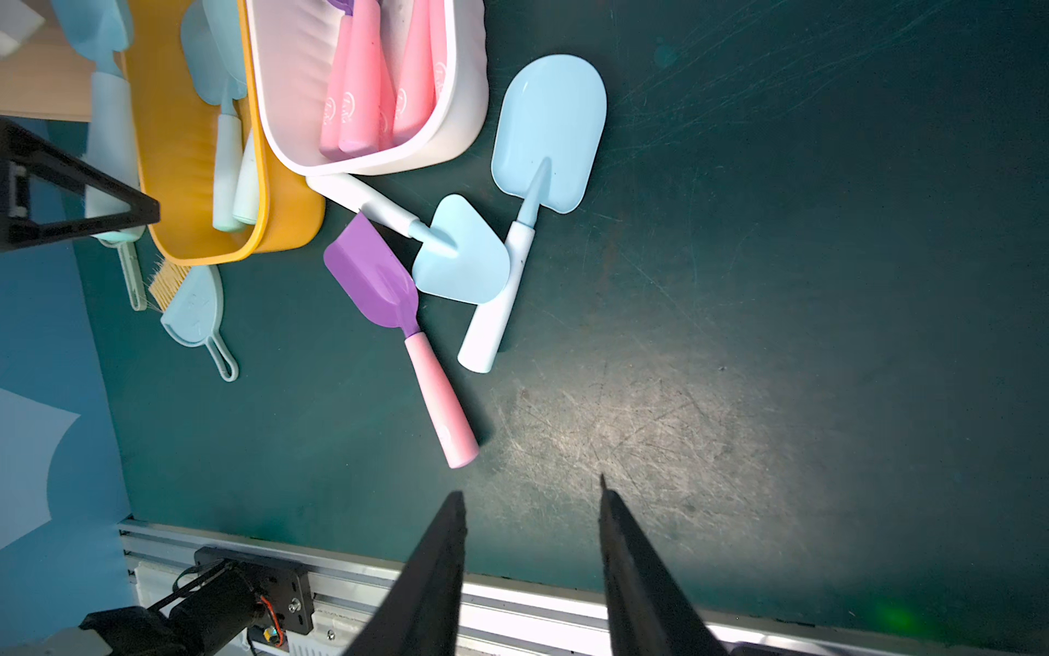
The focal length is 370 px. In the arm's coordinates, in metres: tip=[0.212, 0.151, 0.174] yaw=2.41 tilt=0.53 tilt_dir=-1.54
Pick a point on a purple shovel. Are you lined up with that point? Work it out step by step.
Purple shovel: pixel (362, 263)
Where the gripper would land: (619, 372)
Error right in the picture ≈ -0.207 m
Error up in the picture ≈ 0.070 m
Picture right, in the arm's axes = (cos(yaw), sin(yaw)) = (cos(2.41), sin(2.41)) = (-0.744, 0.668)
Picture up, in the arm's axes = (-sin(yaw), cos(yaw)) = (-0.668, -0.744)
Move = error right * picture right + error up * picture up = -0.207 * (-0.744, 0.668) + 0.070 * (-0.668, -0.744) = (0.107, -0.190) m
Goal = tip + move = (0.212, 0.151) + (0.107, -0.190) = (0.319, -0.039) m
Distance to move = sqrt(0.107^2 + (-0.190)^2) = 0.218 m
Lined up (within 0.02 m)? 0.218 >= 0.02, so no
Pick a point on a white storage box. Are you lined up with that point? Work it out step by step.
White storage box: pixel (293, 28)
Where the gripper would land: (619, 372)
Error right in the picture ≈ -0.240 m
Error up in the picture ≈ 0.232 m
Picture right, in the arm's axes = (cos(yaw), sin(yaw)) = (cos(2.41), sin(2.41)) = (-0.744, 0.668)
Picture up, in the arm's axes = (-sin(yaw), cos(yaw)) = (-0.668, -0.744)
Move = error right * picture right + error up * picture up = -0.240 * (-0.744, 0.668) + 0.232 * (-0.668, -0.744) = (0.024, -0.333) m
Goal = tip + move = (0.212, 0.151) + (0.024, -0.333) = (0.236, -0.182) m
Distance to move = sqrt(0.024^2 + (-0.333)^2) = 0.334 m
Lined up (within 0.02 m)? 0.334 >= 0.02, so no
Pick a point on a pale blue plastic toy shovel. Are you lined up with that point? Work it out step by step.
Pale blue plastic toy shovel: pixel (555, 103)
Where the gripper would land: (619, 372)
Error right in the picture ≈ -0.042 m
Error up in the picture ≈ 0.162 m
Picture right, in the arm's axes = (cos(yaw), sin(yaw)) = (cos(2.41), sin(2.41)) = (-0.744, 0.668)
Picture up, in the arm's axes = (-sin(yaw), cos(yaw)) = (-0.668, -0.744)
Move = error right * picture right + error up * picture up = -0.042 * (-0.744, 0.668) + 0.162 * (-0.668, -0.744) = (-0.077, -0.149) m
Goal = tip + move = (0.212, 0.151) + (-0.077, -0.149) = (0.135, 0.002) m
Distance to move = sqrt((-0.077)^2 + (-0.149)^2) = 0.168 m
Lined up (within 0.02 m)? 0.168 >= 0.02, so no
